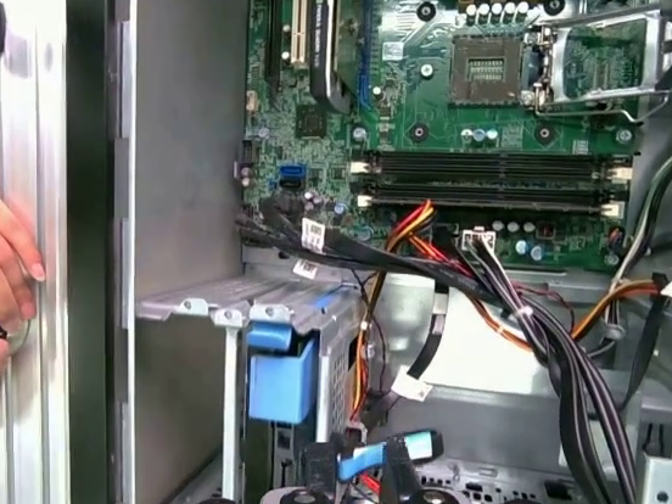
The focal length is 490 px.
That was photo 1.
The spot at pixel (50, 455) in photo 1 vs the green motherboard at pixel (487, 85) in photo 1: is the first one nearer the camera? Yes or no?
No
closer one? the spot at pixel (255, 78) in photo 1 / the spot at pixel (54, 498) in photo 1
The spot at pixel (255, 78) in photo 1
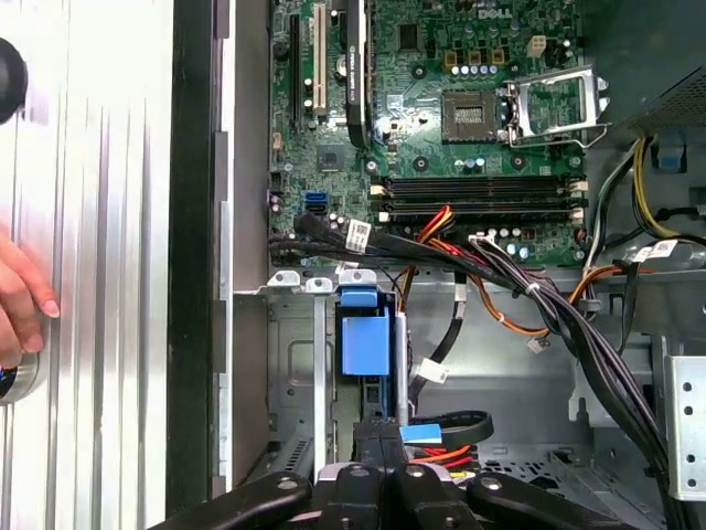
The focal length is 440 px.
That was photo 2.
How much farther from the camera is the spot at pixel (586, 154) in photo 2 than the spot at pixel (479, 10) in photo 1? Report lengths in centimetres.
5.1 cm
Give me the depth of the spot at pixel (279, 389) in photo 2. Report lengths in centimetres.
34.9 cm
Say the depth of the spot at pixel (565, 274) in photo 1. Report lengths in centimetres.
30.2 cm
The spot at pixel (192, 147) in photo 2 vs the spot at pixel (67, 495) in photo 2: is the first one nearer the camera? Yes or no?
Yes
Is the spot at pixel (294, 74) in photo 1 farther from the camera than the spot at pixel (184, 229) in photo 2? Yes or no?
Yes
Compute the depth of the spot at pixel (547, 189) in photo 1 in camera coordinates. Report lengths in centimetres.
28.6 cm
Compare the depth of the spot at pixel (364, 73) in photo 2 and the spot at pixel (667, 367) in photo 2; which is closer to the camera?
The spot at pixel (667, 367) in photo 2
